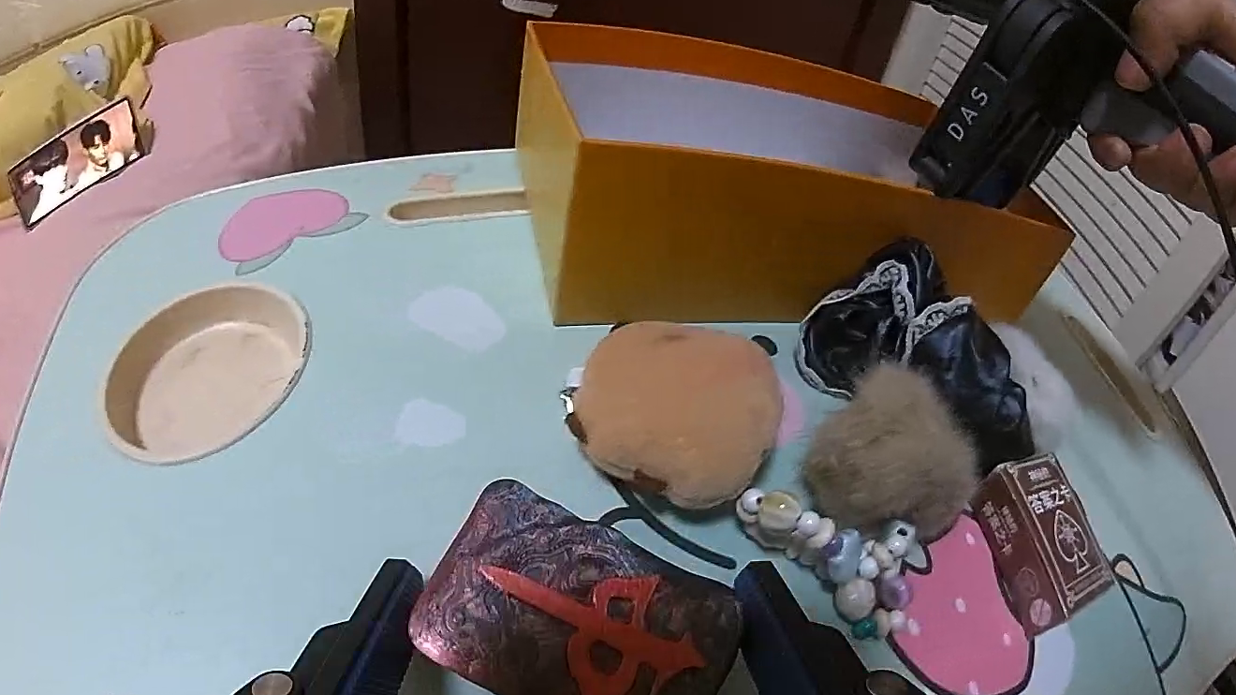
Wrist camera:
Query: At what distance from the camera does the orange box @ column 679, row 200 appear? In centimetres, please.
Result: About 14.9 cm
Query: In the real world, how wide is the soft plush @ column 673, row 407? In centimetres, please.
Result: About 5.0 cm
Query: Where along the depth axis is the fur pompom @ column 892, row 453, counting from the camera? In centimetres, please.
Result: About 11.8 cm
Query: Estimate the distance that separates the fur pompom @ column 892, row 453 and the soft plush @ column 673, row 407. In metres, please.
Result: About 0.053 m
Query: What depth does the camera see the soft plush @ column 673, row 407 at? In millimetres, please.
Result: About 133 mm
